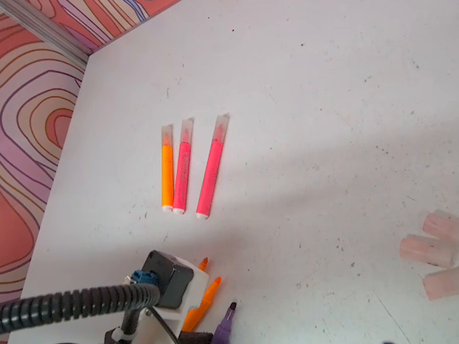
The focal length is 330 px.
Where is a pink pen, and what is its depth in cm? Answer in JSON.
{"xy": [209, 180], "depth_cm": 43.5}
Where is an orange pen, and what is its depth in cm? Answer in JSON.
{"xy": [166, 129], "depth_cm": 52.7}
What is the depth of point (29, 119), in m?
0.730
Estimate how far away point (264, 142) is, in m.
0.419
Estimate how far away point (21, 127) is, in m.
0.713
